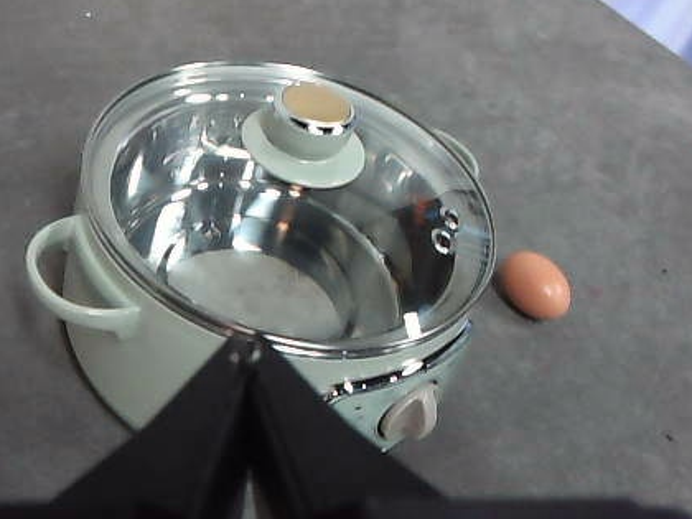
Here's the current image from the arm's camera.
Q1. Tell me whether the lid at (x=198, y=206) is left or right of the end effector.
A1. Left

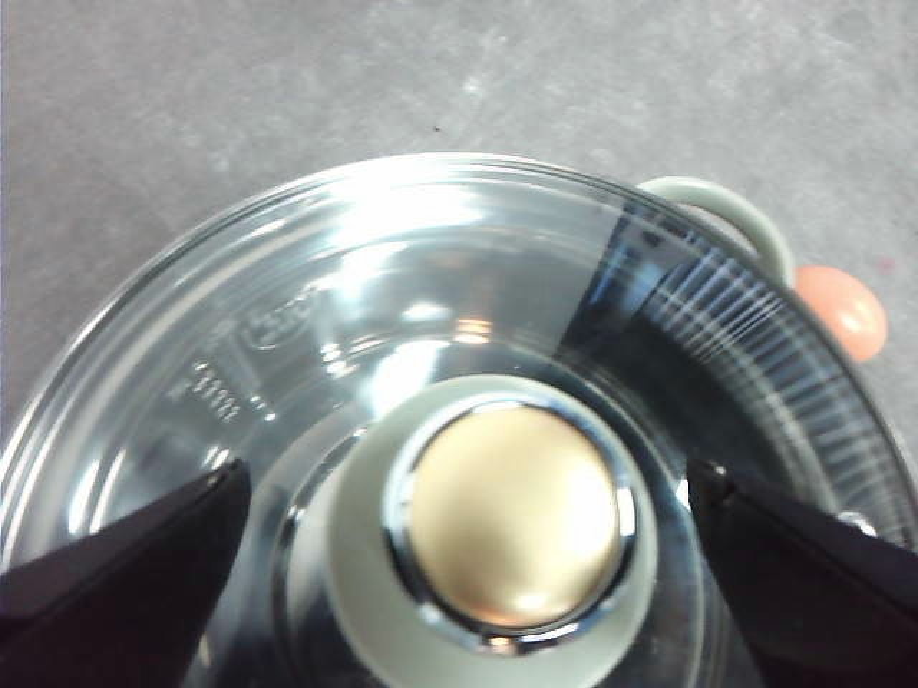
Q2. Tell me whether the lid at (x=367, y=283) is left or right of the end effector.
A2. Left

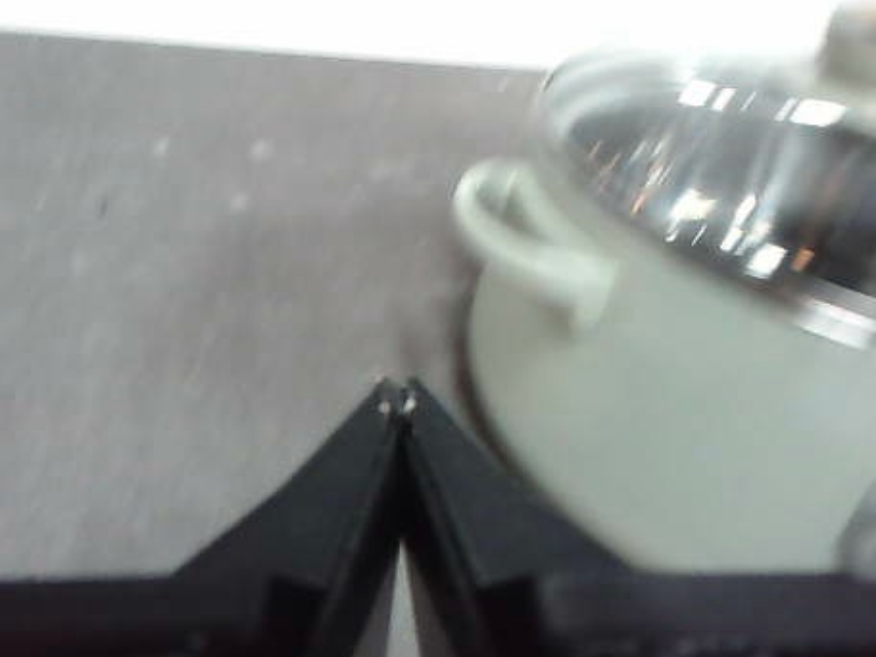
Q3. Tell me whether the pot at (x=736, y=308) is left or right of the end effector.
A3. Right

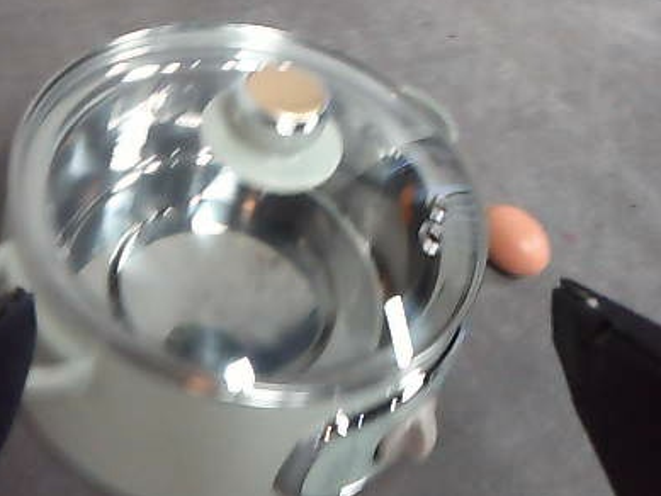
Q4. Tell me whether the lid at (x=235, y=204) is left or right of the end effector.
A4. Left

